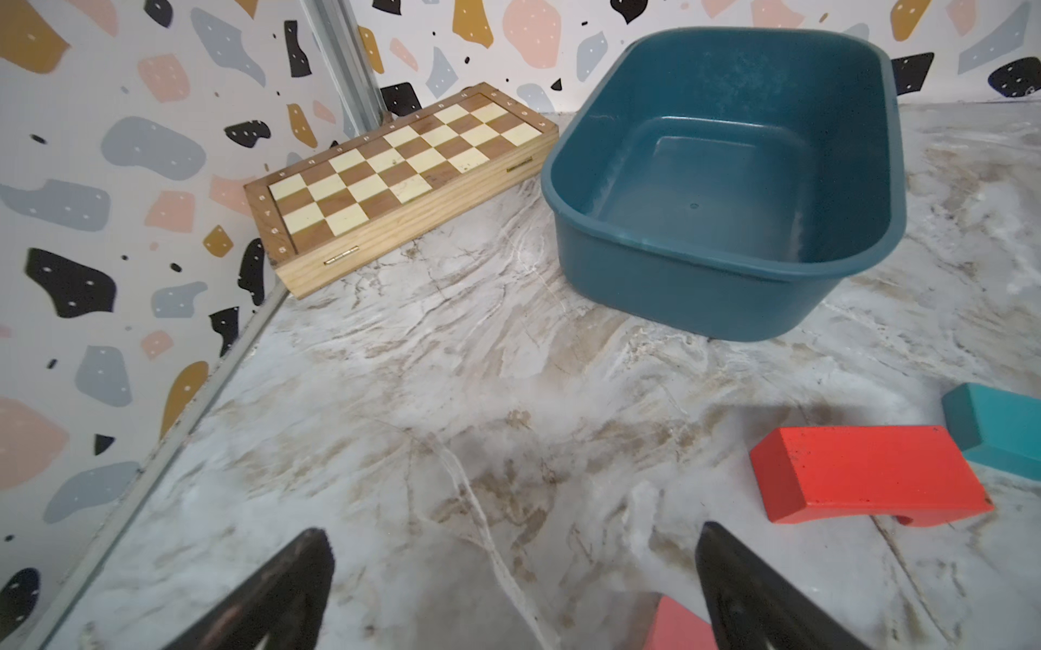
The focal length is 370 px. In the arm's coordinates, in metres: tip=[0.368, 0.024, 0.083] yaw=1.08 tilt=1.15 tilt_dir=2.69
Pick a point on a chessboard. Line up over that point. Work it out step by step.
Chessboard: pixel (394, 169)
Where the gripper would land: (532, 579)
Gap right in the picture ~ -0.099 m
Gap up in the picture ~ 0.253 m
Picture right, in the arm's axes = (cos(yaw), sin(yaw)) = (cos(1.08), sin(1.08)) = (0.471, 0.882)
Picture up, in the arm's axes = (-sin(yaw), cos(yaw)) = (-0.882, 0.471)
Move = gap right * picture right + gap up * picture up = -0.099 * (0.471, 0.882) + 0.253 * (-0.882, 0.471) = (-0.270, 0.032) m
Goal = tip + move = (0.368, 0.024) + (-0.270, 0.032) = (0.098, 0.056) m
Distance to move = sqrt((-0.270)**2 + 0.032**2) = 0.272 m
Lined up already (within 0.02 m)? 0.272 >= 0.02, so no
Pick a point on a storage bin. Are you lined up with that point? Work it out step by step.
Storage bin: pixel (704, 281)
Where the gripper would land: (532, 579)
Gap right in the picture ~ 0.086 m
Gap up in the picture ~ 0.104 m
Picture right, in the arm's axes = (cos(yaw), sin(yaw)) = (cos(1.08), sin(1.08)) = (0.471, 0.882)
Picture up, in the arm's axes = (-sin(yaw), cos(yaw)) = (-0.882, 0.471)
Move = gap right * picture right + gap up * picture up = 0.086 * (0.471, 0.882) + 0.104 * (-0.882, 0.471) = (-0.051, 0.125) m
Goal = tip + move = (0.368, 0.024) + (-0.051, 0.125) = (0.317, 0.149) m
Distance to move = sqrt((-0.051)**2 + 0.125**2) = 0.135 m
Lined up (within 0.02 m)? 0.135 >= 0.02, so no
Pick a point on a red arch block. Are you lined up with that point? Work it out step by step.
Red arch block: pixel (867, 473)
Where the gripper would land: (532, 579)
Gap right in the picture ~ 0.125 m
Gap up in the picture ~ 0.026 m
Picture right, in the arm's axes = (cos(yaw), sin(yaw)) = (cos(1.08), sin(1.08)) = (0.471, 0.882)
Picture up, in the arm's axes = (-sin(yaw), cos(yaw)) = (-0.882, 0.471)
Move = gap right * picture right + gap up * picture up = 0.125 * (0.471, 0.882) + 0.026 * (-0.882, 0.471) = (0.036, 0.122) m
Goal = tip + move = (0.368, 0.024) + (0.036, 0.122) = (0.404, 0.146) m
Distance to move = sqrt(0.036**2 + 0.122**2) = 0.127 m
Lined up (within 0.02 m)? 0.127 >= 0.02, so no
